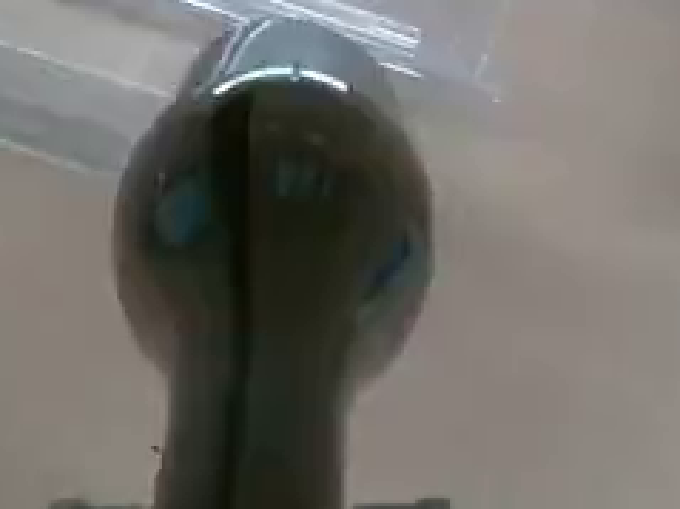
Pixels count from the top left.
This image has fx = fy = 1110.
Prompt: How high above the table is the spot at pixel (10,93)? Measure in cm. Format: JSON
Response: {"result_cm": 0.0}

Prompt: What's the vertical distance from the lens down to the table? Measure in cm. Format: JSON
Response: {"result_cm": 54.7}

